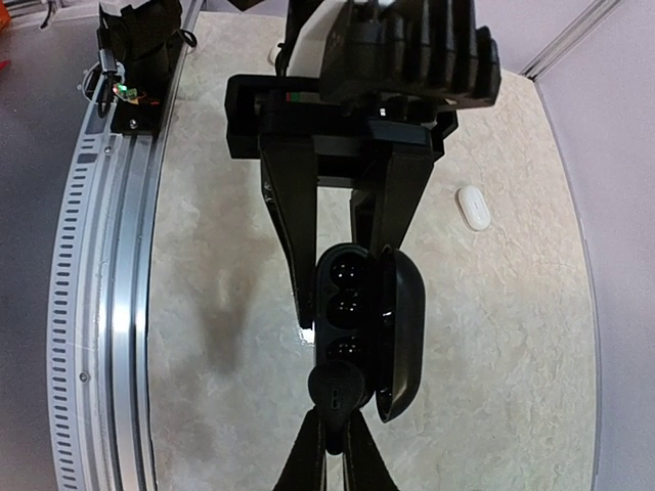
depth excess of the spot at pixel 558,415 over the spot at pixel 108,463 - 155 mm
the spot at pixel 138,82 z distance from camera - 362 mm
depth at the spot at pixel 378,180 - 143 mm
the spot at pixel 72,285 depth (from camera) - 323 mm
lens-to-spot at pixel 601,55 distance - 481 mm
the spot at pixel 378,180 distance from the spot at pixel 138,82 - 383 mm
